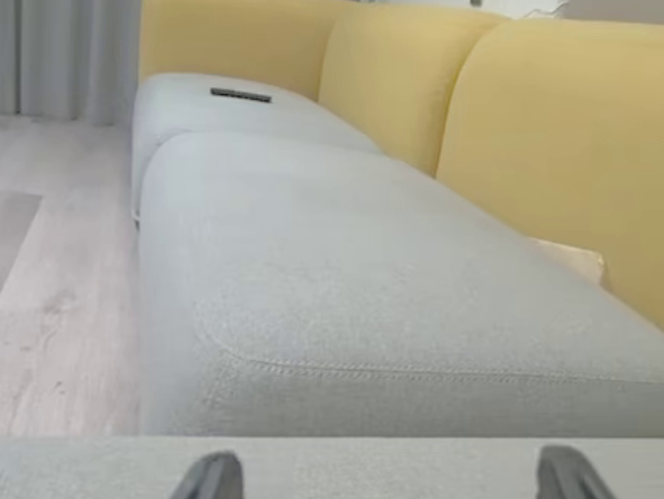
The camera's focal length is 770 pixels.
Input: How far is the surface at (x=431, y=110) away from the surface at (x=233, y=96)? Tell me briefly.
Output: It's about 1.9 ft.
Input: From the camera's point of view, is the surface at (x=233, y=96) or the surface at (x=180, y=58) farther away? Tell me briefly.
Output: That's the surface at (x=180, y=58).
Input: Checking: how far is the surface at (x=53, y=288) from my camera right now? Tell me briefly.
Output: The depth is 5.3 ft.
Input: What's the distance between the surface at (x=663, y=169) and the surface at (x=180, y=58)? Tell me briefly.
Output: Looks like 7.1 ft.
